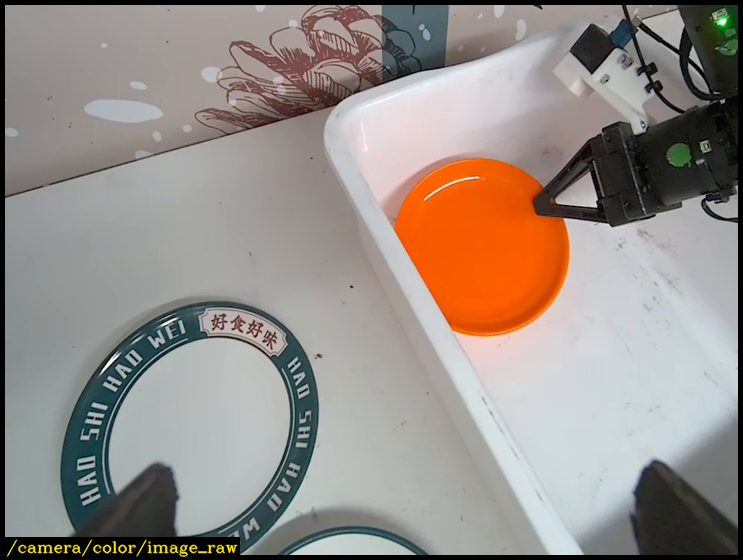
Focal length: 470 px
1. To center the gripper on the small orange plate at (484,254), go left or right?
right
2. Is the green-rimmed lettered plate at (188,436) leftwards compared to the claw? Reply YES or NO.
YES
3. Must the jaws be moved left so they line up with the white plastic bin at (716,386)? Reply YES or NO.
NO
